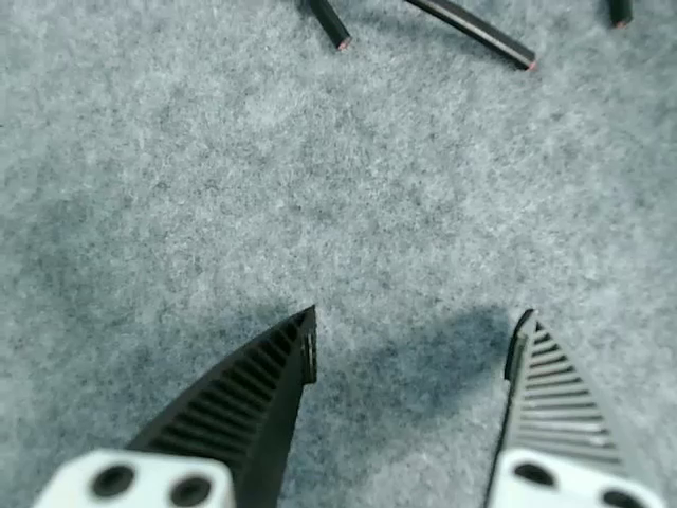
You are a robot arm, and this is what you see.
[request] Depth of the surface at x=80, y=41 from the viewer?
[reply] approximately 0.147 m
[request] How far off is the surface at x=80, y=41 from the surface at x=347, y=181?
[reply] approximately 0.094 m
[request] Which sits further from the lens, the surface at x=275, y=303 or the surface at x=546, y=414?
[reply] the surface at x=275, y=303
[request] Which is closest to the camera between the surface at x=347, y=181 and the surface at x=517, y=423?
[reply] the surface at x=517, y=423
[request] The surface at x=344, y=179 is how far from the camera?
[reply] approximately 0.132 m
